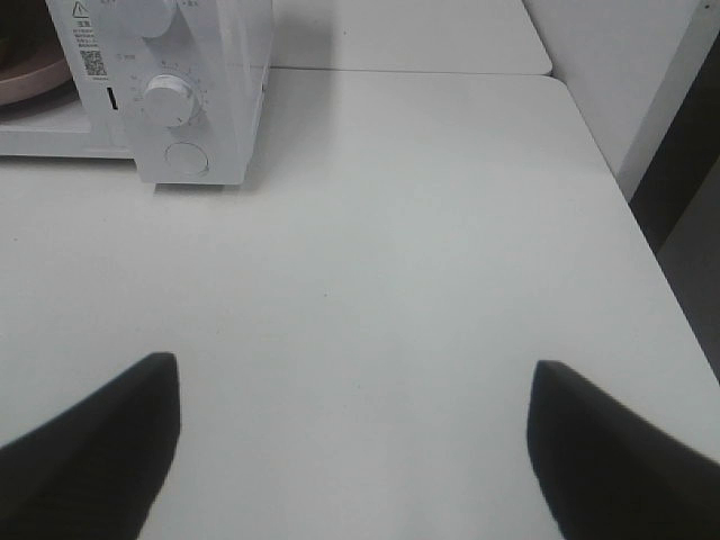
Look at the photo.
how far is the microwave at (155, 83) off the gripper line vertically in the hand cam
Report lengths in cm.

3.7 up

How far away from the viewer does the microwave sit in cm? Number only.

43.2

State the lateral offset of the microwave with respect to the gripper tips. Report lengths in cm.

14.9 left

